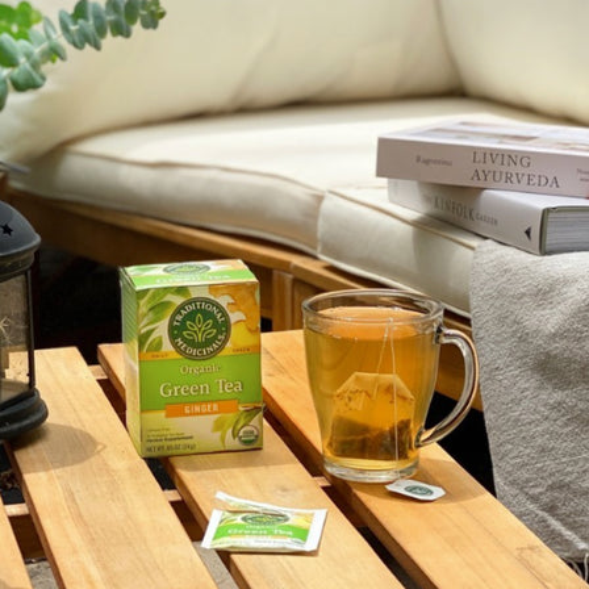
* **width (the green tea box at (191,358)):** 9 centimeters
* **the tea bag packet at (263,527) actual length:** 7 centimeters
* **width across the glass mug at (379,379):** 12 centimeters
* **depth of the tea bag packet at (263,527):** 119 centimeters
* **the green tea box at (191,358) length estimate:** 12 centimeters
